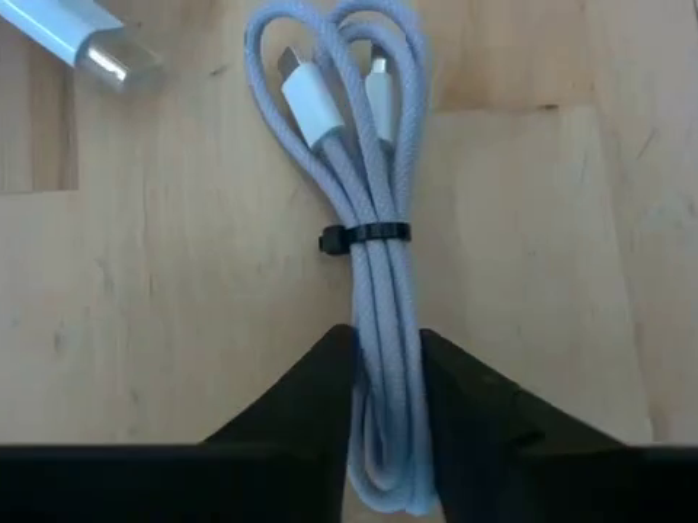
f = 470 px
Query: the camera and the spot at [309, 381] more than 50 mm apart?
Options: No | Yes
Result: Yes
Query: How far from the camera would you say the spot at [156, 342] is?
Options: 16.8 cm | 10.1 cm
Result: 10.1 cm
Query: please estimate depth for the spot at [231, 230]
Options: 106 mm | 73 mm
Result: 106 mm
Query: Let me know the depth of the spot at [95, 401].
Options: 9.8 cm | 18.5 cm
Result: 9.8 cm
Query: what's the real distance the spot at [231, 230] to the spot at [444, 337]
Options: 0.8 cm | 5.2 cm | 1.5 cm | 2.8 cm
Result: 5.2 cm
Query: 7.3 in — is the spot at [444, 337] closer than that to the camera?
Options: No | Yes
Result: Yes
